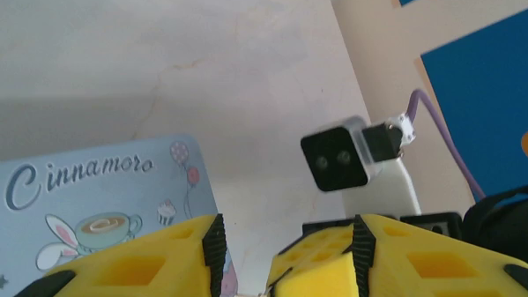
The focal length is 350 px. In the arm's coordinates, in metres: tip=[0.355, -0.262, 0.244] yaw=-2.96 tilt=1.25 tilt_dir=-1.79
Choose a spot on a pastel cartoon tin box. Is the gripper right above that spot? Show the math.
Pastel cartoon tin box: pixel (77, 204)
Going straight down, the gripper lands at: (22, 291)
Gap right in the picture ≈ -0.008 m, ignoring height (the point only appears right of the landing spot because of the viewpoint)
Gap up in the picture ≈ 0.037 m
Picture right, in the arm's axes = (cos(yaw), sin(yaw)) = (cos(-2.96), sin(-2.96)) = (-0.984, -0.181)
Picture up, in the arm's axes = (-sin(yaw), cos(yaw)) = (0.181, -0.984)
Move = gap right · picture right + gap up · picture up = -0.008 · (-0.984, -0.181) + 0.037 · (0.181, -0.984) = (0.015, -0.035) m
New position = tip + move = (0.355, -0.262) + (0.015, -0.035) = (0.370, -0.297) m
Length of the move = √(0.015² + (-0.035)²) = 0.038 m
Lined up (within 0.02 m)? 0.038 ≥ 0.02, so no
